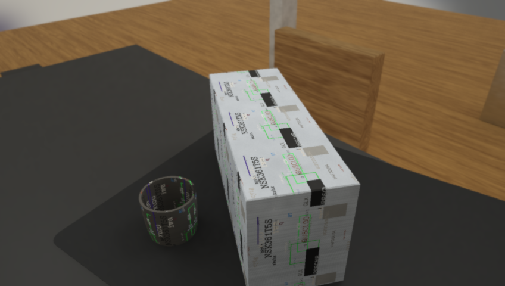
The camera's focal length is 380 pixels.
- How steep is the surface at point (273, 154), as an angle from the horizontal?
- 0°.
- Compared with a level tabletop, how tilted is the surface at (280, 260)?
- 90°.
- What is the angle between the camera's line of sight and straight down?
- 58°.
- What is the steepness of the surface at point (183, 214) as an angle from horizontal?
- 89°.
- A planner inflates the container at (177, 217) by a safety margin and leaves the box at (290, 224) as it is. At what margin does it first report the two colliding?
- 30 millimeters.
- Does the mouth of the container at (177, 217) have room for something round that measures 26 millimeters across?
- Yep.
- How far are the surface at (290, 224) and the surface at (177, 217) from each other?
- 110 millimeters.
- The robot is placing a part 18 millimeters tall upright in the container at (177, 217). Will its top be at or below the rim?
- Yep.
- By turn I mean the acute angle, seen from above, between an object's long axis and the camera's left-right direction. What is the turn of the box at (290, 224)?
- 78°.
